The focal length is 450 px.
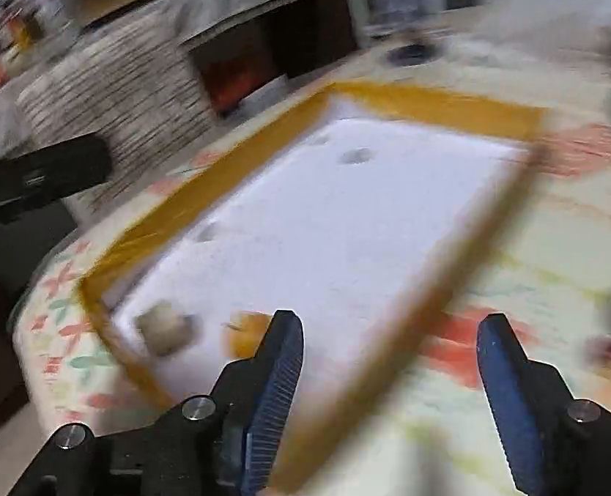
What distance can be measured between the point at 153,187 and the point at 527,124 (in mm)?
388

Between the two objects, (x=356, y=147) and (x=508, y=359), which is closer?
(x=508, y=359)

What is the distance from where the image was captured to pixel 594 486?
1.89 inches

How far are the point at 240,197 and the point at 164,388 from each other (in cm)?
19.2

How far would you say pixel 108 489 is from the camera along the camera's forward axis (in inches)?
2.80

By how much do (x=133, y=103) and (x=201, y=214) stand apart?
0.69 meters

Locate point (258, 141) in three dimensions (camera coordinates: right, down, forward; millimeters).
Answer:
(-45, -97, 407)

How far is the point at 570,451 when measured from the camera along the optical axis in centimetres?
5.8

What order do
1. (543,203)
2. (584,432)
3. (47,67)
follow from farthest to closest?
(47,67) > (543,203) > (584,432)

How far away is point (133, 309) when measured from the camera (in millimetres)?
333

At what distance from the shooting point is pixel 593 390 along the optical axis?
181 mm

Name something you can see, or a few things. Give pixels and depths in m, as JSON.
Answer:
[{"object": "orange fruit", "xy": [246, 332], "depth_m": 0.245}, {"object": "pale beige fruit", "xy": [163, 325], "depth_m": 0.279}]

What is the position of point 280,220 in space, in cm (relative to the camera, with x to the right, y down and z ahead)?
(-2.0, -2.1, 35.9)

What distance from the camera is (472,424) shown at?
0.20 metres

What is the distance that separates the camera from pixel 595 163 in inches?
11.68

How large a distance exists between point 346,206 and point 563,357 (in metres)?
0.20

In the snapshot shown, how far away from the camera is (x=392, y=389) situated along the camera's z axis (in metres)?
0.23

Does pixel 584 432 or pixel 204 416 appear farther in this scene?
pixel 204 416
